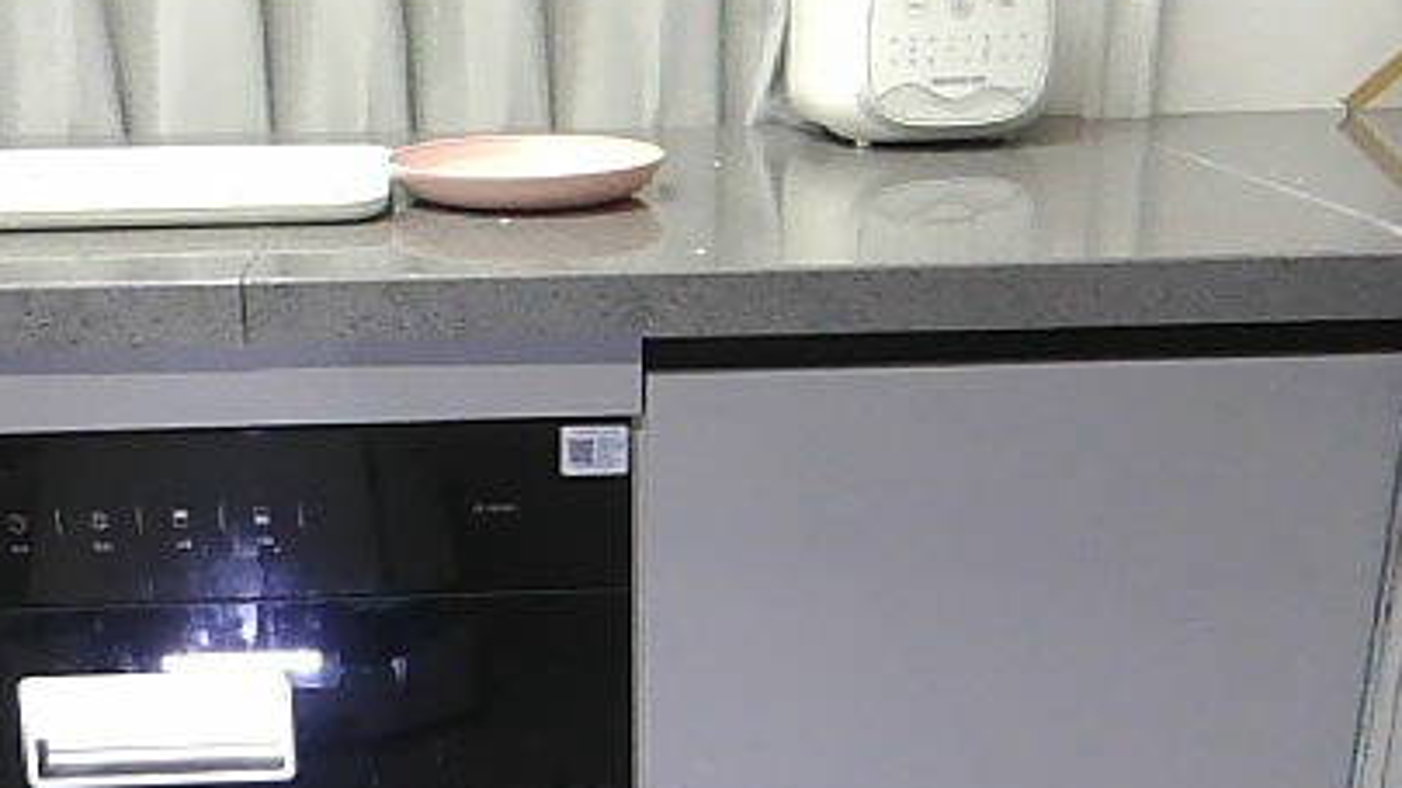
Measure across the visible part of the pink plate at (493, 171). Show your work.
Physical size ≈ 17.7 cm
Edges: (393, 171), (654, 171)
Size in pixels = 654 − 393 = 261 px
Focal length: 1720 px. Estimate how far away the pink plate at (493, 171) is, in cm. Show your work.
Distance = focal length × physical size / size in pixels = 1720 × 17.7 / 261 = 116.6 cm
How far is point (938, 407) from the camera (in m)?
1.022
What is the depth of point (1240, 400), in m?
1.030
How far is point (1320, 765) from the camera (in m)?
1.120
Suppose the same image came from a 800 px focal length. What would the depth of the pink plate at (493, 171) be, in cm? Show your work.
Distance = focal length × physical size / size in pixels = 800 × 17.7 / 261 = 54.3 cm
